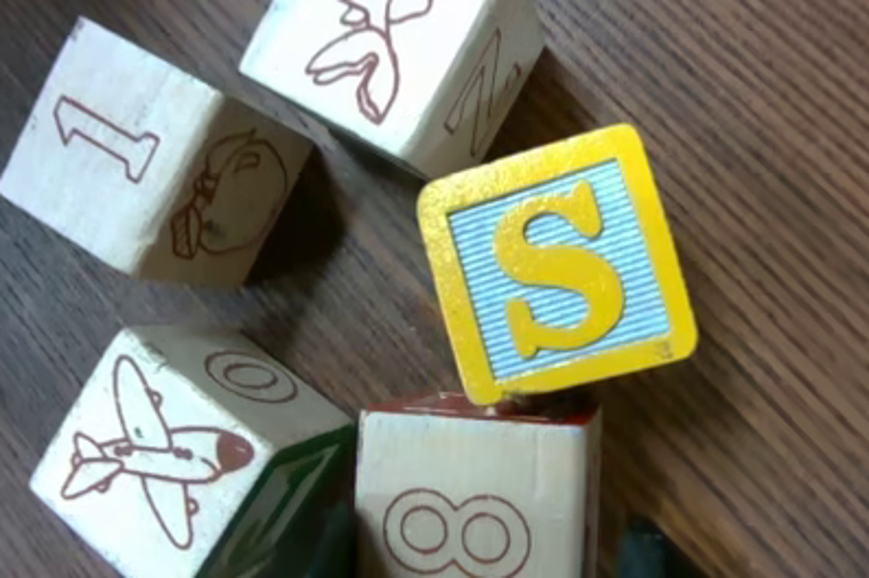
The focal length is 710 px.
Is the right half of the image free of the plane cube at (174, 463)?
yes
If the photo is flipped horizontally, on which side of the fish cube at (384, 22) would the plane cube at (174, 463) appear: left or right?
right
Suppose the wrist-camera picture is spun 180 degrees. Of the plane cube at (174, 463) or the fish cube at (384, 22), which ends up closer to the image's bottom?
the fish cube
